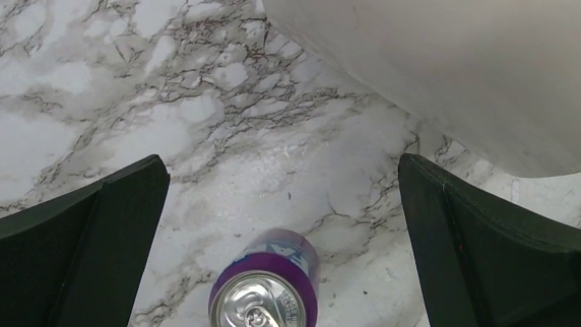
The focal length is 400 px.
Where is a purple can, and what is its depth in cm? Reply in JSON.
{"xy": [264, 296], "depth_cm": 22.2}
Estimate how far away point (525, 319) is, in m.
0.07
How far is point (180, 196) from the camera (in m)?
0.34
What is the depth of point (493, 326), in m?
0.08
